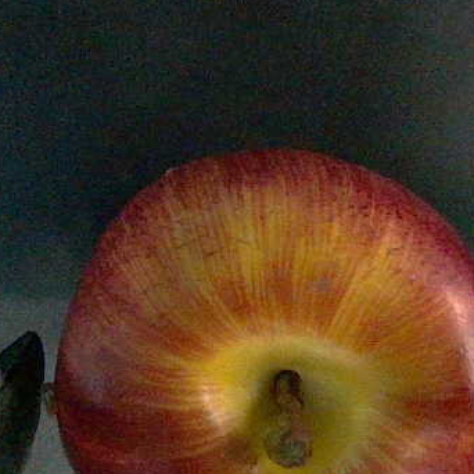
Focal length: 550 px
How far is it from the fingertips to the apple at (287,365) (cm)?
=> About 1.9cm from the apple at (287,365).
